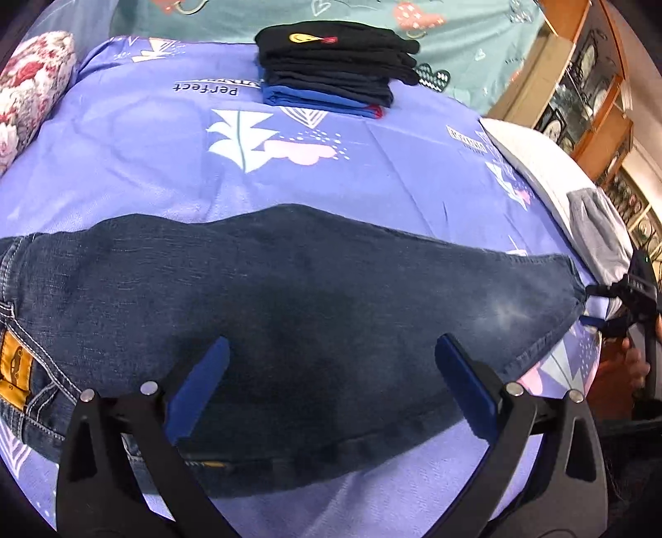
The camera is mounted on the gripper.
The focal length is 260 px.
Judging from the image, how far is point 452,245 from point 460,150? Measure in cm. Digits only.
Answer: 38.9
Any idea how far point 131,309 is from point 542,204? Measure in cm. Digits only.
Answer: 86.3
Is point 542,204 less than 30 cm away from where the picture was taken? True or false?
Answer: false
